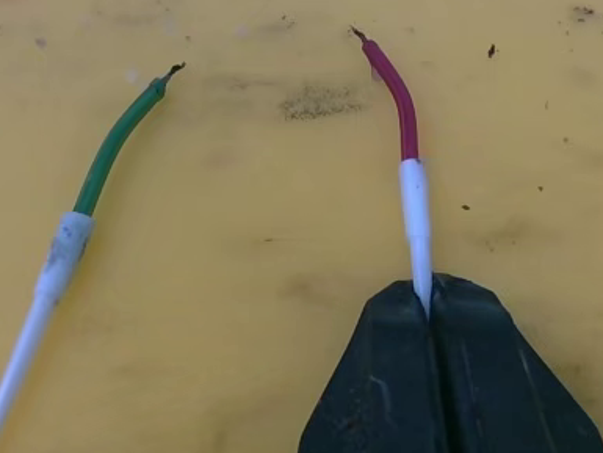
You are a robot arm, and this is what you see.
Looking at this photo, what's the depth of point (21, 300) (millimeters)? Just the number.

108

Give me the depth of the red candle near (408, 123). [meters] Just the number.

0.115

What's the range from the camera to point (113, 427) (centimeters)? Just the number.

9.6

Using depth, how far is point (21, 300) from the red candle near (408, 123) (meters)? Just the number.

0.075

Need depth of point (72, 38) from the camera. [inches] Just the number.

5.5

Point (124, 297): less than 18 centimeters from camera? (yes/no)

yes

